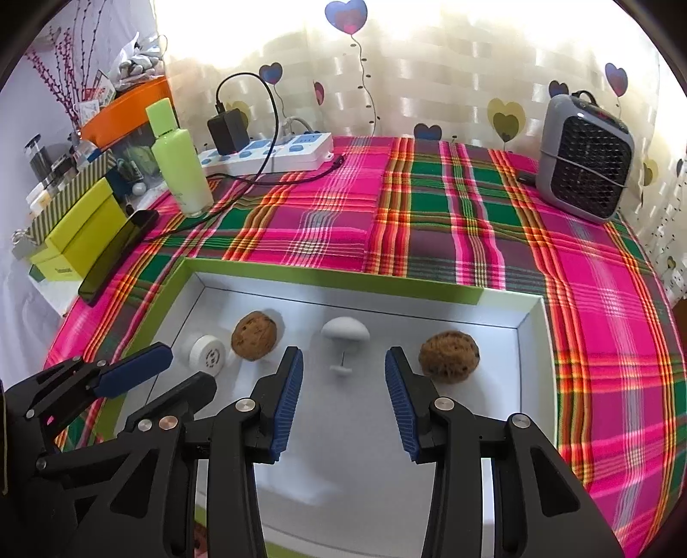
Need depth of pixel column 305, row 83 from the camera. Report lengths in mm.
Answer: 345
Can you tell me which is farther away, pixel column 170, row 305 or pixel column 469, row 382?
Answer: pixel column 170, row 305
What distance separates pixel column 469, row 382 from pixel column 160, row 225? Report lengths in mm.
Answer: 382
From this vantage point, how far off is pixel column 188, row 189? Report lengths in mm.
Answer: 253
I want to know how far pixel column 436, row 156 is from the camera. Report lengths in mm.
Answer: 301
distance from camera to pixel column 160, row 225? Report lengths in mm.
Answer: 291
